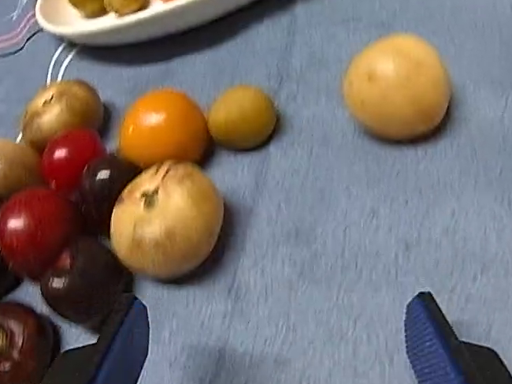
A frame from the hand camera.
- If I tell a helper to swap the dark red fruit at (x=38, y=221) with the yellow fruit at (x=239, y=117), in which direction would they carry the yellow fruit at (x=239, y=117) across the image, right or left?
a. left
b. right
- a. left
- Which side of the image centre is crowded by the dark red fruit at (x=38, y=221), right or left?
a. right
b. left
- b. left
